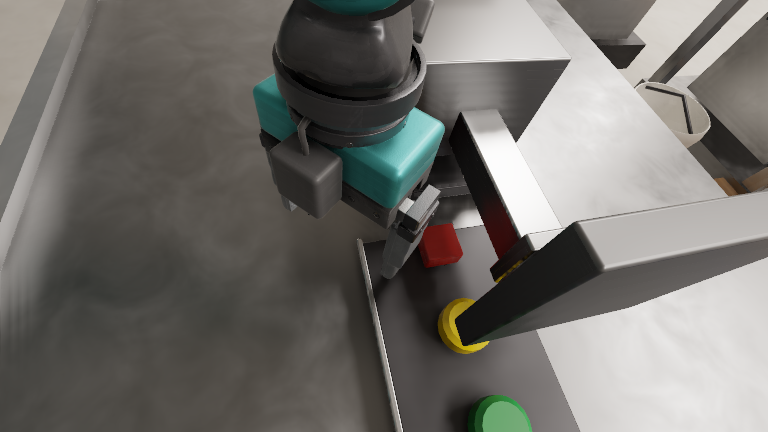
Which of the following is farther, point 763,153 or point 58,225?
point 763,153

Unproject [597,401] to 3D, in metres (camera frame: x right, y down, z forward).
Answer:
(0.182, 0.158, 0.281)

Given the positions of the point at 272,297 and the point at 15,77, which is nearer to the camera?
the point at 272,297

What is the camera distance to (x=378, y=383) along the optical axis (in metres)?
0.27

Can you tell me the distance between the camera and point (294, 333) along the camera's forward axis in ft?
0.92

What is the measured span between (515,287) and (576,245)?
4.2cm

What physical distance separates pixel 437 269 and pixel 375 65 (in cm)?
20.8

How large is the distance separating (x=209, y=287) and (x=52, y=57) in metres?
0.36

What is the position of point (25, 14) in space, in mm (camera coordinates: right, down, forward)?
(-1913, -1075, 1763)

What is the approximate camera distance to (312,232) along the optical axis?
0.33m

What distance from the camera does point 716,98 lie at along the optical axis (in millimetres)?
1641

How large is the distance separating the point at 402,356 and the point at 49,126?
437 millimetres

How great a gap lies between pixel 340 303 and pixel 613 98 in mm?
515

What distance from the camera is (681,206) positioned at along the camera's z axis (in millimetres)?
114

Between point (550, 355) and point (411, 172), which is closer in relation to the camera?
point (411, 172)

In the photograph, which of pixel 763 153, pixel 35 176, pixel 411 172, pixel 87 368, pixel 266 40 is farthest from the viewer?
pixel 763 153

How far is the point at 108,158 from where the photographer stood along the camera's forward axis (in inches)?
13.64

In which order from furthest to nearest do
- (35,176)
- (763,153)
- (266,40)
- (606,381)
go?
(763,153), (266,40), (35,176), (606,381)

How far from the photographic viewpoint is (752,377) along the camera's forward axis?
30.8cm

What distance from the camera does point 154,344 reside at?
263 mm

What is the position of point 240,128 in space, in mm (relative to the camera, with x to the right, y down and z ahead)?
(-169, -103, 389)

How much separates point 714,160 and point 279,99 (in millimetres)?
2138

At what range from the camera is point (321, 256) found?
31.9 cm
